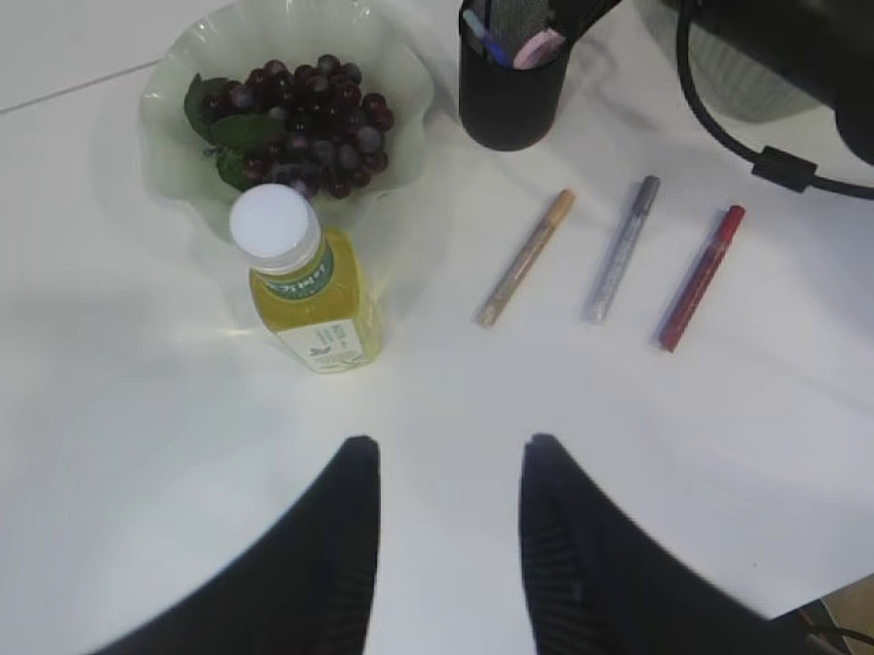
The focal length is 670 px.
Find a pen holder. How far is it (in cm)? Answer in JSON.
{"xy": [508, 105], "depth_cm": 48.8}
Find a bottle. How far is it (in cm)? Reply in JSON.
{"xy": [310, 299], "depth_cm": 36.0}
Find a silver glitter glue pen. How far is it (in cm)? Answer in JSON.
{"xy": [611, 279], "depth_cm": 50.5}
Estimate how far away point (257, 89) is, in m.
0.516
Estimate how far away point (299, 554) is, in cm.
8.0
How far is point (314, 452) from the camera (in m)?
0.479
